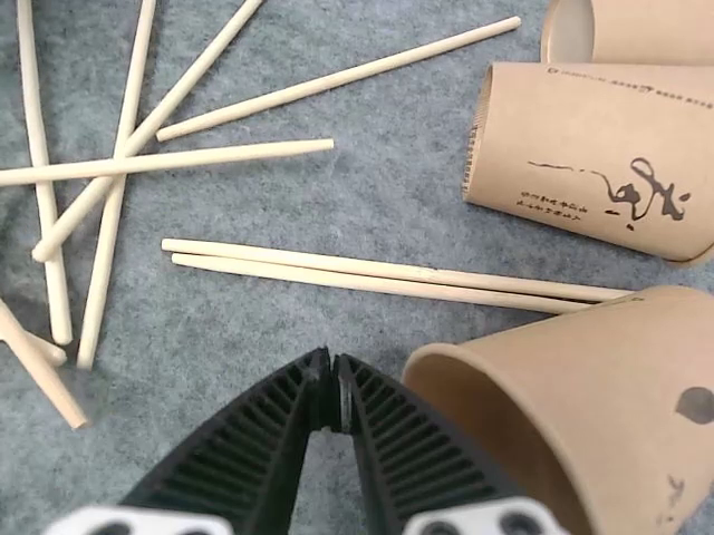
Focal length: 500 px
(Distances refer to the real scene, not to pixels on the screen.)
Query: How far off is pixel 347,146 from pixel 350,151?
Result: About 0.3 centimetres
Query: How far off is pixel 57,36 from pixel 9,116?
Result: About 4.8 centimetres
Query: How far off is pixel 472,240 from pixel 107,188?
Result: About 13.9 centimetres
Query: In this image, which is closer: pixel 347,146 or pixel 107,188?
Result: Pixel 107,188
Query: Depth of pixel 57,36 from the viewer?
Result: About 22.3 centimetres
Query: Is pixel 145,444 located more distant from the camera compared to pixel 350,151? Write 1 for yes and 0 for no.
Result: 0
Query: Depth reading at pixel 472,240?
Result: About 20.3 centimetres
